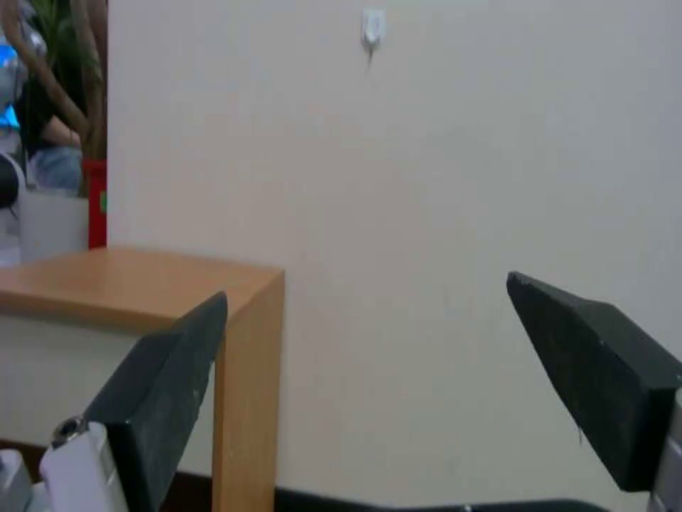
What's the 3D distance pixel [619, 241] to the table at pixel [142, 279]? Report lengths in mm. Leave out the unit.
938

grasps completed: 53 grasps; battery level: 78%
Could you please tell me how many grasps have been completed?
53 grasps have been completed.

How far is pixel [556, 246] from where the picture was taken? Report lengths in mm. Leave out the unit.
741

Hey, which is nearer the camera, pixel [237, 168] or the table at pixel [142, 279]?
table at pixel [142, 279]

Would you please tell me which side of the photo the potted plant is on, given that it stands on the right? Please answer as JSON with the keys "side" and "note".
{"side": "left", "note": "The plant is actually on the left side of the photo, not the right."}

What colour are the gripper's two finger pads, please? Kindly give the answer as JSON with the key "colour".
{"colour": "black"}

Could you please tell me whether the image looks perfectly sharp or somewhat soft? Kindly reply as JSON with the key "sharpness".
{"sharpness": "somewhat soft"}

